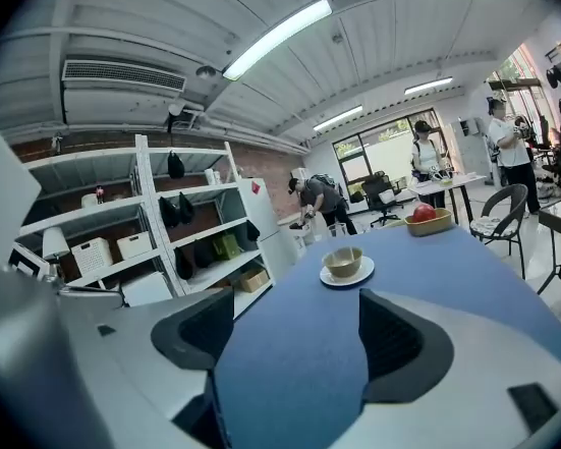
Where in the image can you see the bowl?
(342, 260)

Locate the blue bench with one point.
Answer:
[298, 382]

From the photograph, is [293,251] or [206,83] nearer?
[206,83]

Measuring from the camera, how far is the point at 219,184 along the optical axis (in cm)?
157.6

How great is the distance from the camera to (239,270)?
2225mm

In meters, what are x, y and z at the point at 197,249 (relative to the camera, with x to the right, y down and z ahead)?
(-0.724, 0.225, 1.256)

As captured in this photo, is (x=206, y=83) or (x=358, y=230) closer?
(x=206, y=83)

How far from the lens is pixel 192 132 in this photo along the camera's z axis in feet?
6.391

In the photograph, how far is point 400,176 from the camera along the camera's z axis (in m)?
3.593

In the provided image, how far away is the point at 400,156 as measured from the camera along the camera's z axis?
340.6 cm

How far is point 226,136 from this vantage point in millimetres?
2341

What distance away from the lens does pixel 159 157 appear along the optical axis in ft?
3.932

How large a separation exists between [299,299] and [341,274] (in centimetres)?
12.8

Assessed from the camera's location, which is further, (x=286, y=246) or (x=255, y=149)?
(x=255, y=149)

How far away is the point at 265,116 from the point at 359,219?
135.60 inches

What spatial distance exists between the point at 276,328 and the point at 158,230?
3.997 feet

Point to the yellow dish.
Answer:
(429,225)

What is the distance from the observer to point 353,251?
1.407 feet

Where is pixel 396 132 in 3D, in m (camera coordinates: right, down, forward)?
(3.284, -2.598, 3.250)

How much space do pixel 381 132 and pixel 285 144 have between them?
286.5 cm
